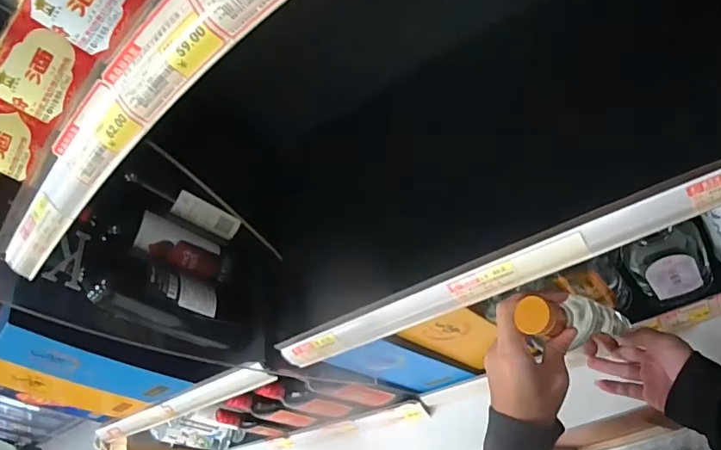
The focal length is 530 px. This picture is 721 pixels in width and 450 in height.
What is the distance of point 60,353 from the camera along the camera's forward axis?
21.90 inches

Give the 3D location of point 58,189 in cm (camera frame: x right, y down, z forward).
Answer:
(-20.2, -2.7, 30.7)

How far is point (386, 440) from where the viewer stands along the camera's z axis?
0.859 m

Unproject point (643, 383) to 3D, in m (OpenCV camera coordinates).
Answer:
(0.297, 0.170, 0.488)

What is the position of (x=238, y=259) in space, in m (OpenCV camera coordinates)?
(-0.160, 0.042, 0.676)

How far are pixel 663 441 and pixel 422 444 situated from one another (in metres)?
0.857

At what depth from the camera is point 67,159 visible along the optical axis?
0.289 m

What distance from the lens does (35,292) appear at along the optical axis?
0.508 metres

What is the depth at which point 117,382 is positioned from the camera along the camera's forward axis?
0.625 meters

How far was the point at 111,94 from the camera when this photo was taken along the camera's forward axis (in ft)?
0.831

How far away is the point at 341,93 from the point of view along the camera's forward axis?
2.257ft

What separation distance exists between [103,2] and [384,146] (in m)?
0.511

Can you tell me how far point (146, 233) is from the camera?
578mm

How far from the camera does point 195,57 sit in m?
0.231
